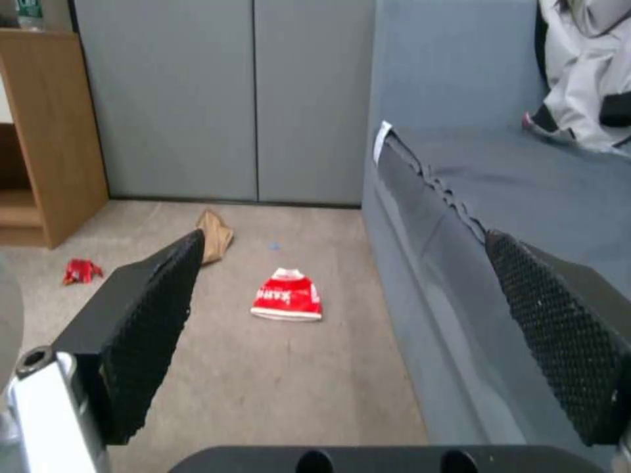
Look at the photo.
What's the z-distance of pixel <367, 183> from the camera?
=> Close to 41 in.
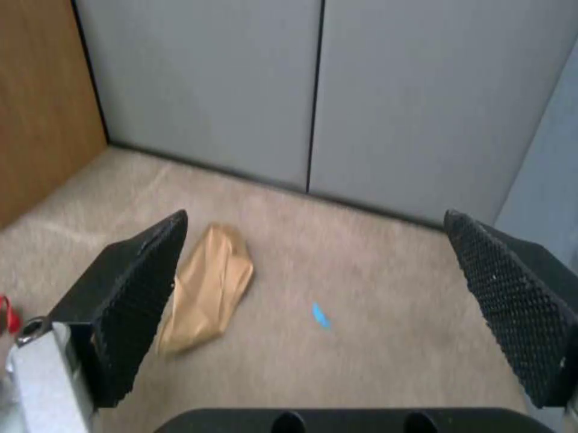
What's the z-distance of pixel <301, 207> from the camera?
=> Close to 28 in.
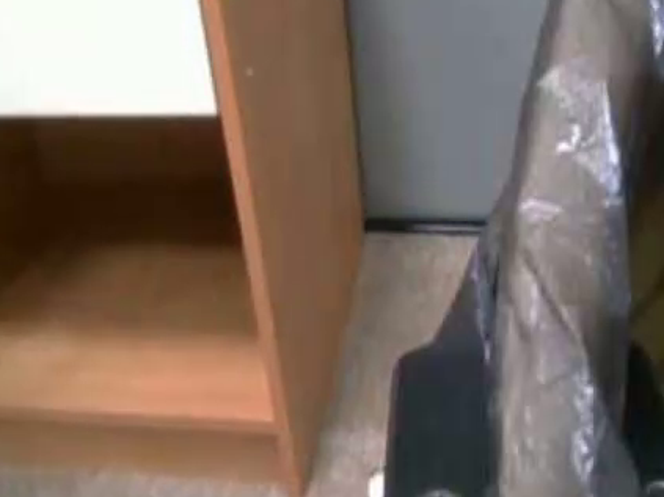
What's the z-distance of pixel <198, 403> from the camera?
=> Close to 27 in.
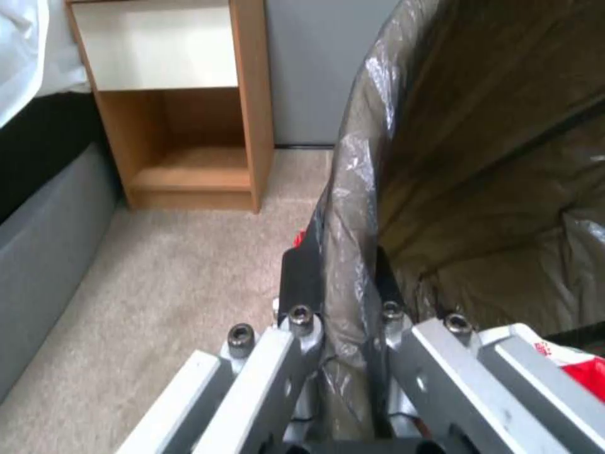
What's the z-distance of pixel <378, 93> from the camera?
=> Close to 5 in.
